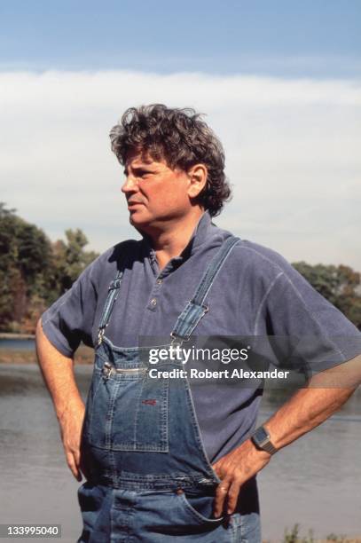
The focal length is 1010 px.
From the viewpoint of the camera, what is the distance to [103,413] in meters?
3.06

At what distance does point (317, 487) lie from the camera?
976 cm

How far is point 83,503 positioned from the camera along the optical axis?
317 cm

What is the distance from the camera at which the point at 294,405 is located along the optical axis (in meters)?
3.01

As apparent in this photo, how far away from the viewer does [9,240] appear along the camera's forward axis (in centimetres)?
6750

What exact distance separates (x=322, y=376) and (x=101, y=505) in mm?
769

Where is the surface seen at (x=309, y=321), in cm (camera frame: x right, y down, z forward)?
(38, 15, 301)

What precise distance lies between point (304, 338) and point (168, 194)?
2.14 ft

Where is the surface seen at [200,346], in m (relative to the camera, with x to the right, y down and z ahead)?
(0.06, 0.22, 3.01)

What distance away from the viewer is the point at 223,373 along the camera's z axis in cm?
300

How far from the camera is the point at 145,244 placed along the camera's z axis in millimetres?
3379

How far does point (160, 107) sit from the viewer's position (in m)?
3.48

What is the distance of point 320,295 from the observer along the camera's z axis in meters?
3.03

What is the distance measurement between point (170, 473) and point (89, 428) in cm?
32

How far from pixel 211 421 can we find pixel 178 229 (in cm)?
68

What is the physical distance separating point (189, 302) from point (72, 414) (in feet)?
2.06

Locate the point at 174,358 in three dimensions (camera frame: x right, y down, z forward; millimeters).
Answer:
(-18, 255, 2996)

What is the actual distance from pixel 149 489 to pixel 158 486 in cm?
3
